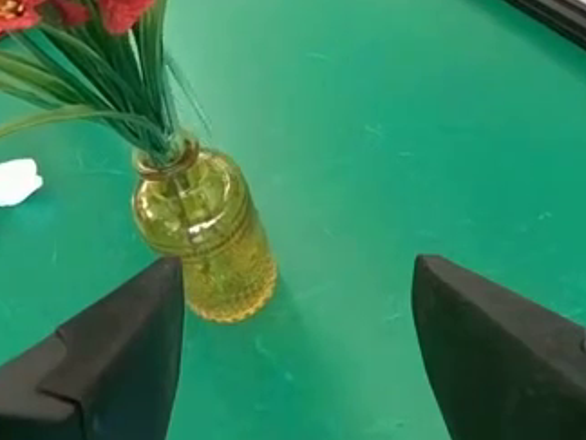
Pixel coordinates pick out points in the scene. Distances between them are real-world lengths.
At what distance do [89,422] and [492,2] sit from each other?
19.53 inches

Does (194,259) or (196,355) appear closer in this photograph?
(194,259)

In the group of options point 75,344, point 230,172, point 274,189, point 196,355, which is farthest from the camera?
point 274,189

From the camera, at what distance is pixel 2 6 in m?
0.14

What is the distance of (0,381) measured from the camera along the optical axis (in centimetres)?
6.2

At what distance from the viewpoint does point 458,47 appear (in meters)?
0.46

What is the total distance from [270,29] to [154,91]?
321mm

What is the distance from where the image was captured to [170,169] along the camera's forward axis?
26.3cm

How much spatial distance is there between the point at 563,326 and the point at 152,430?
57 millimetres

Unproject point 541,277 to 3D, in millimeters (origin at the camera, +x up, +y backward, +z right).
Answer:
(-32, -345, 138)

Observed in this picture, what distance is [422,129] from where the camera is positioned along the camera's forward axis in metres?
0.42

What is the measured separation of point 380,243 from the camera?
375 millimetres

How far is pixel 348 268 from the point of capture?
1.213ft

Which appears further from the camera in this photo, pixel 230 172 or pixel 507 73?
pixel 507 73

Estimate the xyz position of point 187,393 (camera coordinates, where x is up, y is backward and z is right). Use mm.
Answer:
(-100, -343, -62)

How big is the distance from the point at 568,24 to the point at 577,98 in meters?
0.06

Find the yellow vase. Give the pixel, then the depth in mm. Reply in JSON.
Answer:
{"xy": [201, 239], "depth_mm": 292}

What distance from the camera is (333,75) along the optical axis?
466 mm
